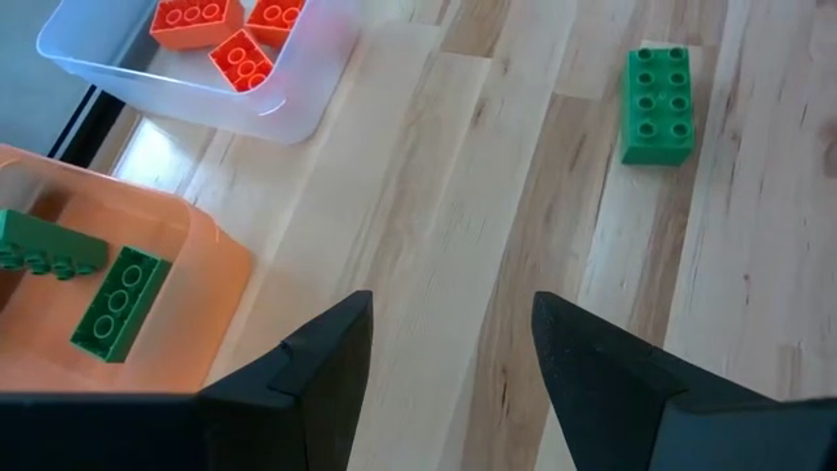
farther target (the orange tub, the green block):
The orange tub.
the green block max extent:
66 mm.
